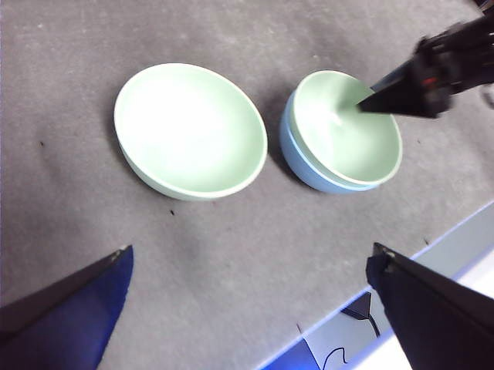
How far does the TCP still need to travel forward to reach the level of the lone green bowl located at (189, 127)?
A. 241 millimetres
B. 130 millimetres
A.
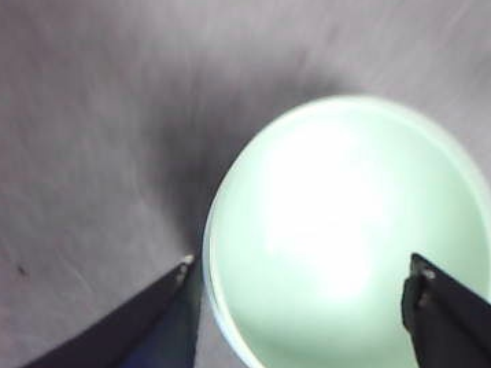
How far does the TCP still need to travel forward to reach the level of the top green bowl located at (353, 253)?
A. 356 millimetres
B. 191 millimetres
B.
